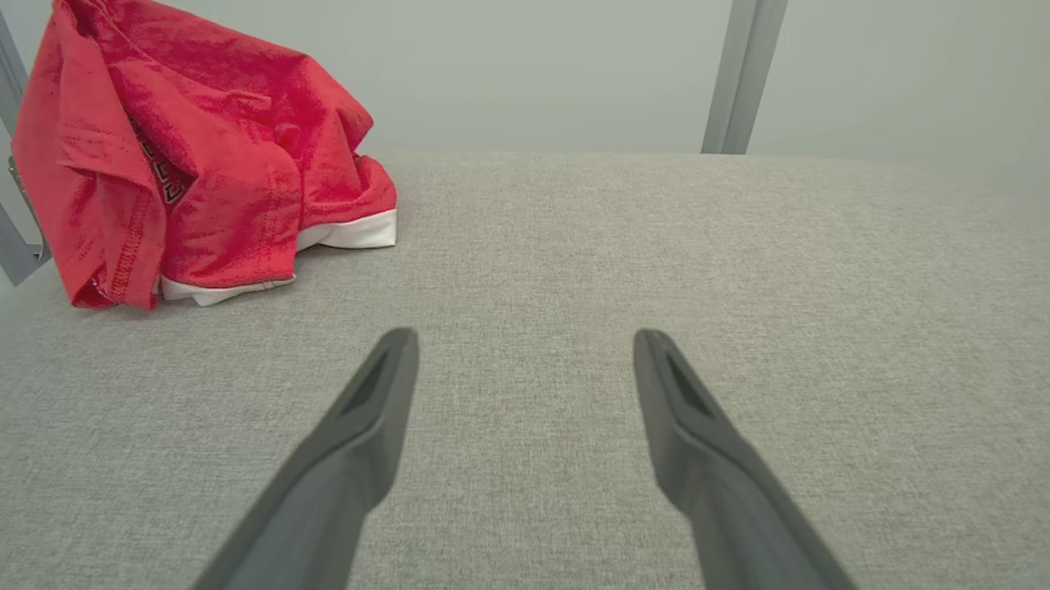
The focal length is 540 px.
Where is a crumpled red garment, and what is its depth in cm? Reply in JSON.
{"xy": [192, 148], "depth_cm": 24.8}
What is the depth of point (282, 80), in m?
0.311
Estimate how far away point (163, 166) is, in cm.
26.8
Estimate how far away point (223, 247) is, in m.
0.261
